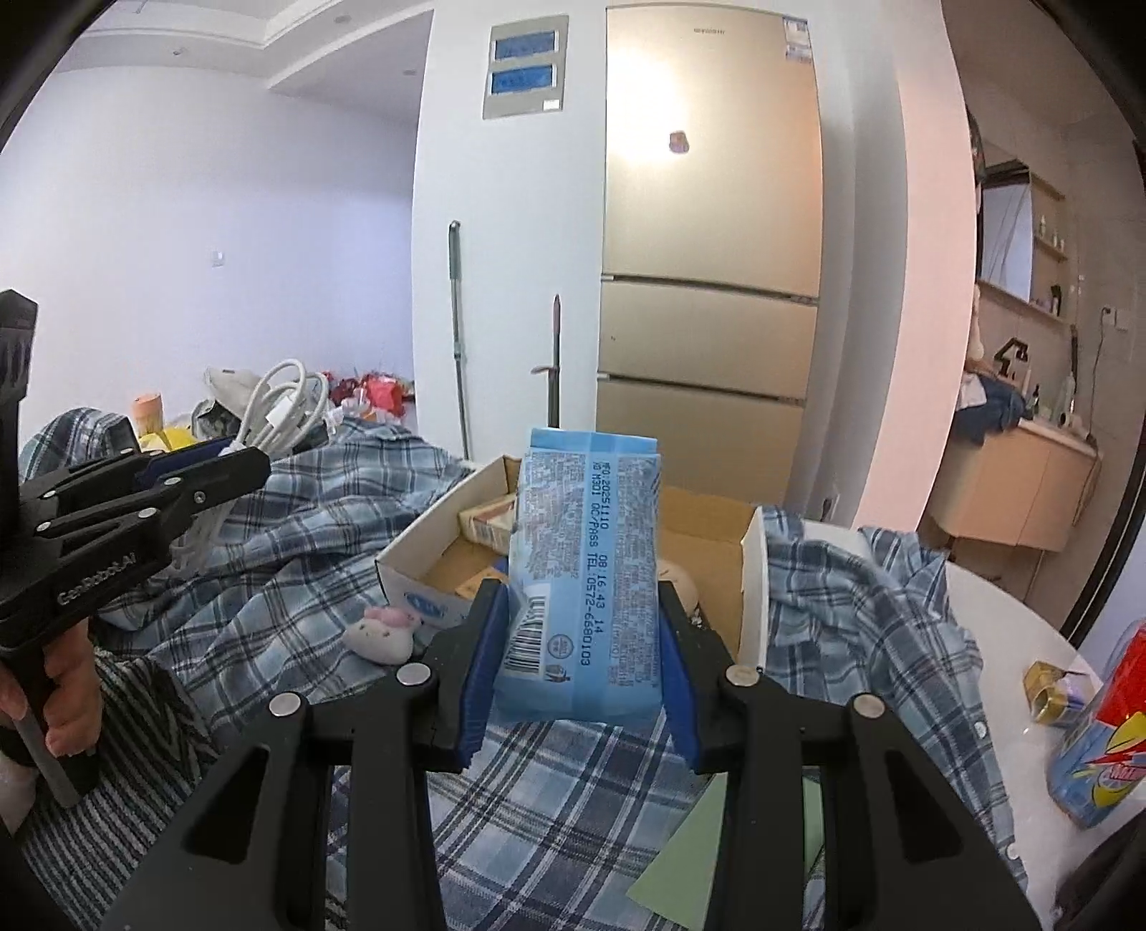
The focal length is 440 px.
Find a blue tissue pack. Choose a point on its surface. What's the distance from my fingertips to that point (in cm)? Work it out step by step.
Where the fingertips would meet: at (575, 599), depth: about 12.9 cm
Blue tissue pack: at (584, 559), depth: about 10.7 cm
Forward = object depth - fingertip depth = 10.7 - 12.9 = -2.2 cm
Right of the fingertips: about 0.2 cm
Down from the fingertips: about -1.7 cm
Distance = sqrt(forward^2 + right^2 + down^2) = sqrt((-2.2)^2 + 0.2^2 + (-1.7)^2) = 2.8 cm
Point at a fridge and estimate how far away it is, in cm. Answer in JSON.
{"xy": [710, 251], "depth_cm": 87.2}
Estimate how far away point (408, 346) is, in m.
3.382
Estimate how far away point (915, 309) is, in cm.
80.8
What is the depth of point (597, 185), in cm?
130.0
